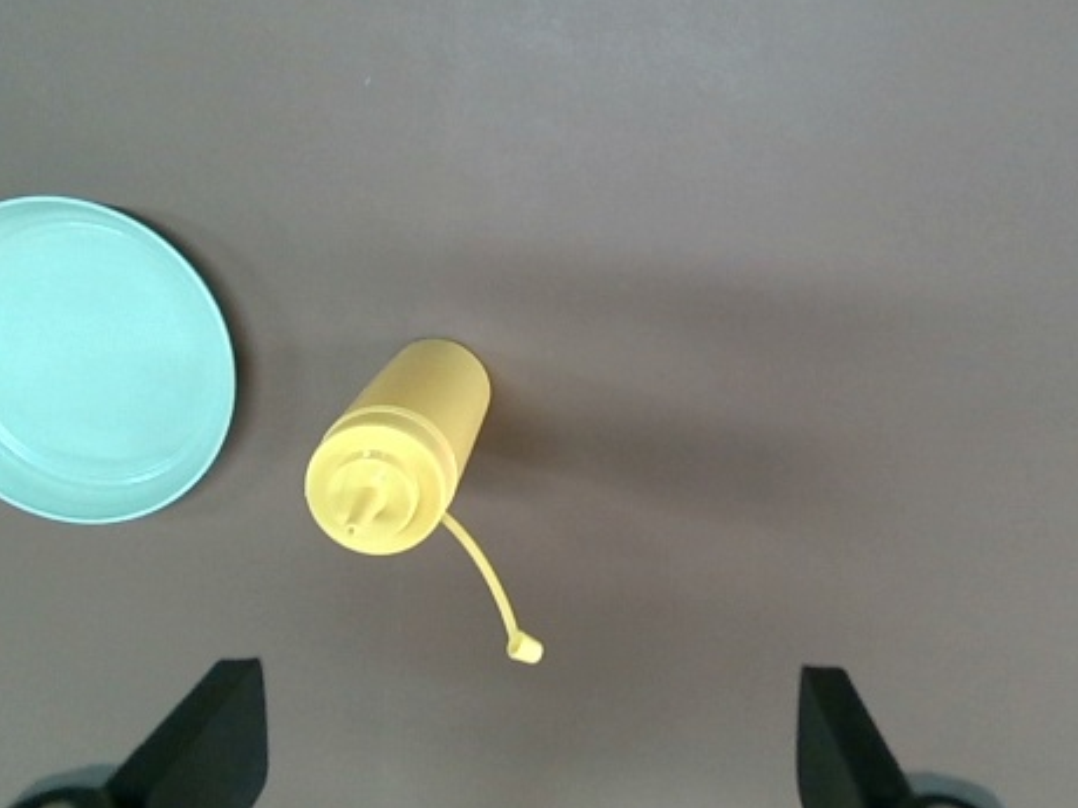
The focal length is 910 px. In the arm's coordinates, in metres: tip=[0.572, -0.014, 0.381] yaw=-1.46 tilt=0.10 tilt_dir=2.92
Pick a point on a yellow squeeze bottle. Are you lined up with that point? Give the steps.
Yellow squeeze bottle: at (385, 474)
Going straight down, the gripper lands at: (597, 319)
Error right in the picture ≈ -0.085 m
Error up in the picture ≈ -0.036 m
Picture right, in the arm's axes = (cos(yaw), sin(yaw)) = (cos(-1.46), sin(-1.46)) = (0.111, -0.994)
Picture up, in the arm's axes = (-sin(yaw), cos(yaw)) = (0.994, 0.111)
Move = error right × picture right + error up × picture up = -0.085 × (0.111, -0.994) + (-0.036) × (0.994, 0.111) = (-0.045, 0.080) m
Goal = tip + move = (0.572, -0.014) + (-0.045, 0.080) = (0.527, 0.066) m
Length of the move = √((-0.045)² + 0.080²) = 0.092 m
Lined up (within 0.02 m)? 0.092 ≥ 0.02, so no
